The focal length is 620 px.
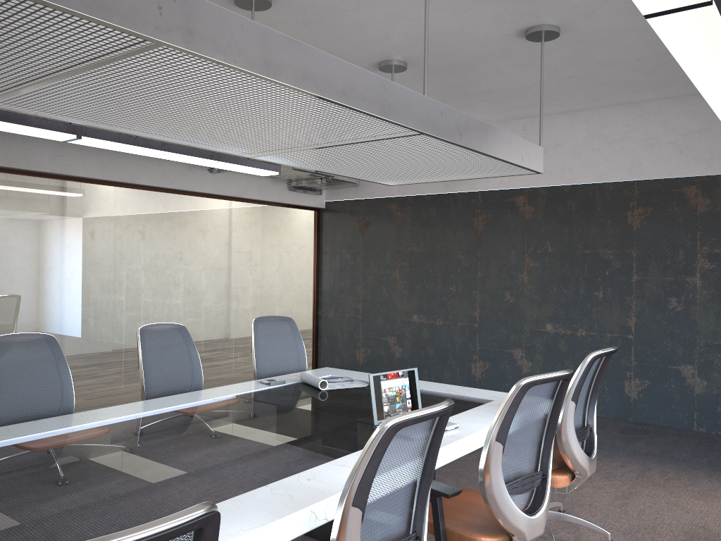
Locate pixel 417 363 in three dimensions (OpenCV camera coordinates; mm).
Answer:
(744, 1225, 8196)

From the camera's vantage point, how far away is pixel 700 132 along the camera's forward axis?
6214mm

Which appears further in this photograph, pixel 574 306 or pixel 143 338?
pixel 574 306

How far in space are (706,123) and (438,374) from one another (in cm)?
412

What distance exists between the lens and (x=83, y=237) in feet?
20.9

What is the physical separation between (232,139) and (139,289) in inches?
148

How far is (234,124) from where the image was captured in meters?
3.25

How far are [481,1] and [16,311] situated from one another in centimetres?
488

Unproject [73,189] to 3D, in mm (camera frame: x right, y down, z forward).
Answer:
(-2880, -809, 6268)

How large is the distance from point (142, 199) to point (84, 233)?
781 millimetres

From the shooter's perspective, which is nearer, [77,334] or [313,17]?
[313,17]

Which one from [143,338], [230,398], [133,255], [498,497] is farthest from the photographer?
[133,255]

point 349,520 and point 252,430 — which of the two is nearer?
point 349,520

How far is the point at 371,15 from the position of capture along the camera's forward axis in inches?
173

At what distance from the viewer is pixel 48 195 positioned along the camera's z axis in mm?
6065

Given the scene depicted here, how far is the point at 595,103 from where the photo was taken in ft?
21.7

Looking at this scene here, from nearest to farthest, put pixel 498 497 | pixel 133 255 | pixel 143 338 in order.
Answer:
pixel 498 497 < pixel 143 338 < pixel 133 255

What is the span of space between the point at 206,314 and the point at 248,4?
4327 millimetres

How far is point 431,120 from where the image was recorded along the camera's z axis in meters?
3.34

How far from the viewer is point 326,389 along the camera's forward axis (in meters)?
4.23

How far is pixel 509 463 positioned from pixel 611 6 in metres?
3.17

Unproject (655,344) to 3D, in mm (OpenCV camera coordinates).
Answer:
(3047, 761, 6457)

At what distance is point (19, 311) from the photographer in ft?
19.2
